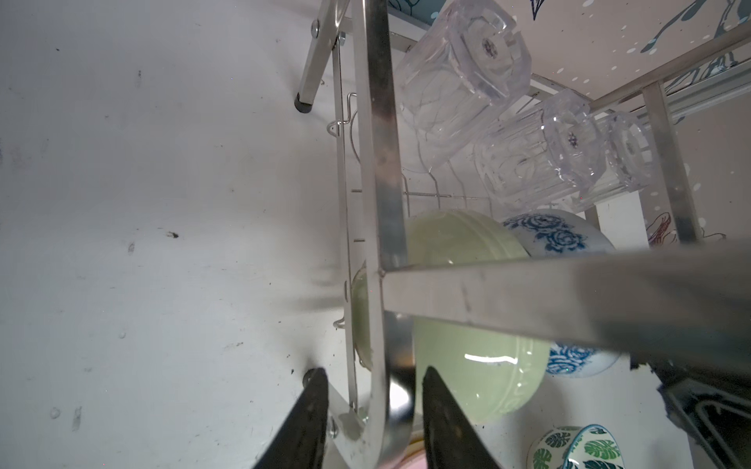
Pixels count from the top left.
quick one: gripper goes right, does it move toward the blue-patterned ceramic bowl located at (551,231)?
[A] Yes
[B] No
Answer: [A]
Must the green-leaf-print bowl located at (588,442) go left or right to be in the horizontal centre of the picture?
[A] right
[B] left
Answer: [B]
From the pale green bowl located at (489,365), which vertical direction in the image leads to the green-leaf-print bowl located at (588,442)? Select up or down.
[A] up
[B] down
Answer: [B]
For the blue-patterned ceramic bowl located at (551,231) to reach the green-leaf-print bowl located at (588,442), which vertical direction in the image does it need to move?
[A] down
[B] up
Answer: [A]
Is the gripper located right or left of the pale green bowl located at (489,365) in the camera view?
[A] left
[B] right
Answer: [A]
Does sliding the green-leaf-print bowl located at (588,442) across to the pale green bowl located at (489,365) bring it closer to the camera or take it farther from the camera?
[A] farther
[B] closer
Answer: [B]
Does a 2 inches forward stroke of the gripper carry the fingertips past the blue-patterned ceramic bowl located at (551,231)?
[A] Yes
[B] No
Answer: [B]
